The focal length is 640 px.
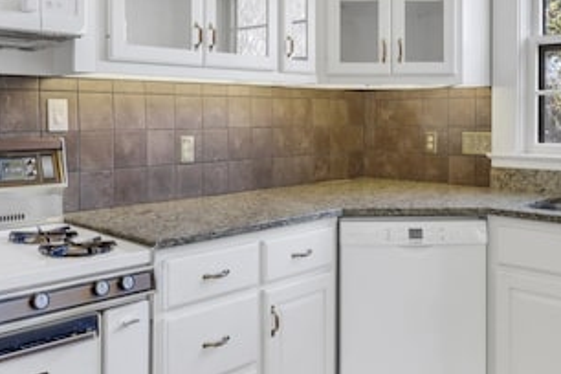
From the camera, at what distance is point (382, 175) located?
3365 millimetres

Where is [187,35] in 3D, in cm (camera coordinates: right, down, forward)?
(-33, -53, 219)

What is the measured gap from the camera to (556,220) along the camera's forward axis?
7.52ft

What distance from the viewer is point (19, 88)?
2.05 m

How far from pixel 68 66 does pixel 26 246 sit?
556mm

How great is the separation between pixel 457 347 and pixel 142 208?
4.26ft

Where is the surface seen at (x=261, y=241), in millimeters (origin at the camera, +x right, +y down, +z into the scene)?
(-66, 173, 2148)

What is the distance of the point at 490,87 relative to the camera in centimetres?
297

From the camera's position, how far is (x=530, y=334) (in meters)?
2.42

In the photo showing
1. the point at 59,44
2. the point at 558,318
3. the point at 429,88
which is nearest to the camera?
the point at 59,44

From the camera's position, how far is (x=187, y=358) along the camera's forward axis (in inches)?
77.0

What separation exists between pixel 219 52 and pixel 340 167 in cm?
125

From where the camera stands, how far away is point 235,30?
2356mm

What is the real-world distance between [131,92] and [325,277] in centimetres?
100

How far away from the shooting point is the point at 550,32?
9.42 feet

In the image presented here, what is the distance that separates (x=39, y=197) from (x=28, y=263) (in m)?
0.49

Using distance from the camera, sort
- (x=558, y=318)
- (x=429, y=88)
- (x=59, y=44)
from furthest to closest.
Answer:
(x=429, y=88) > (x=558, y=318) > (x=59, y=44)

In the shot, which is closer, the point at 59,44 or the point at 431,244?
the point at 59,44

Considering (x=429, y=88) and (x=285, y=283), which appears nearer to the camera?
(x=285, y=283)

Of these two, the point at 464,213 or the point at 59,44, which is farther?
the point at 464,213

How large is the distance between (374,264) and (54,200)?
1.18 metres

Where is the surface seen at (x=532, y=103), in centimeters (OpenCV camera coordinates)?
(114, -39, 292)

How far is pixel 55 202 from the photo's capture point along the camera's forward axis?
2.11 metres
